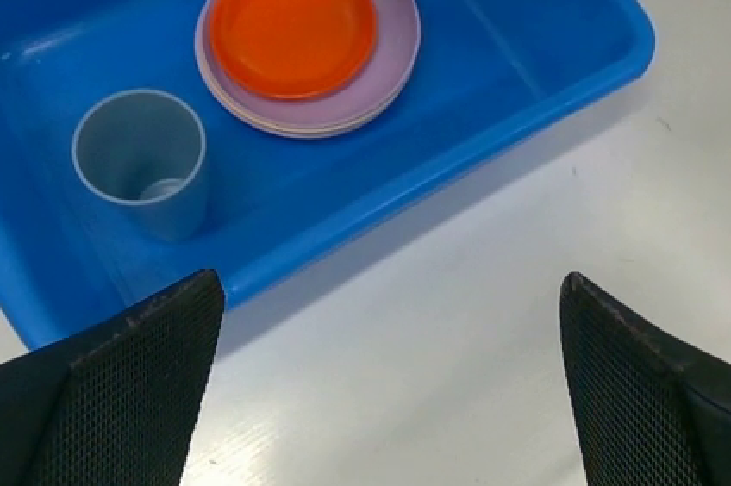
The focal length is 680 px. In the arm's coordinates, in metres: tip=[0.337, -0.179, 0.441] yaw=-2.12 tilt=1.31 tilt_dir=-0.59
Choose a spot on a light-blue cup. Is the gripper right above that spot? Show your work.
Light-blue cup: pixel (140, 140)
Spot straight below the gripper: (324, 445)
Gap right in the image ~ -0.157 m
Gap up in the image ~ 0.212 m
Image right, in the arm's axes = (cos(yaw), sin(yaw)) = (cos(-2.12), sin(-2.12)) = (-0.522, -0.853)
Image up, in the arm's axes = (-sin(yaw), cos(yaw)) = (0.853, -0.522)
Move = gap right * image right + gap up * image up = -0.157 * (-0.522, -0.853) + 0.212 * (0.853, -0.522) = (0.263, 0.023) m
Goal = tip + move = (0.337, -0.179) + (0.263, 0.023) = (0.600, -0.156) m
Distance to move = sqrt(0.263**2 + 0.023**2) = 0.264 m
Lined up (within 0.02 m)? 0.264 >= 0.02, so no
